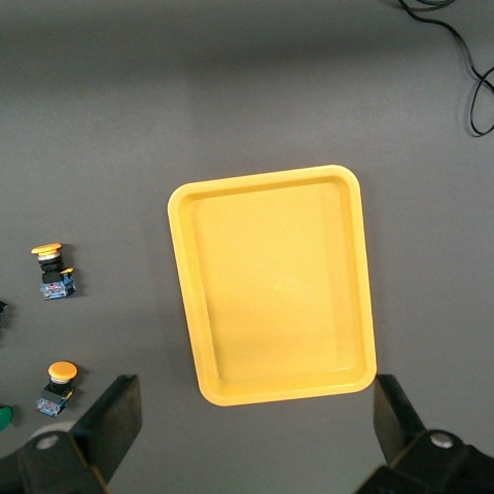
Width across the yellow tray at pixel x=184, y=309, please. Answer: approximately 26.7 centimeters
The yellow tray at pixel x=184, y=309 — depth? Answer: approximately 57.6 centimeters
